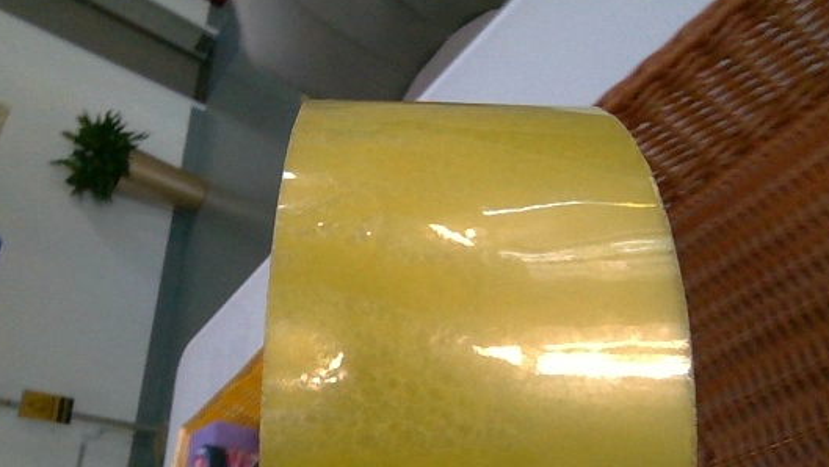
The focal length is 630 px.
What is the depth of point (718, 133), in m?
0.305
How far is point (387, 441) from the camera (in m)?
0.067
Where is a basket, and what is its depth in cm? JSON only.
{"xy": [793, 242], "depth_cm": 27.5}
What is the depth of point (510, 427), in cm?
6.7
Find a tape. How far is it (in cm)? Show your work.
Position in the image: (478, 400)
Endpoints: (262, 390), (693, 390)
Apparent size = 693 - 262 = 431 px
Physical size ≈ 4.8 cm
Distance = focal length * physical size / apparent size = 630 * 4.8 / 431 = 7.0 cm
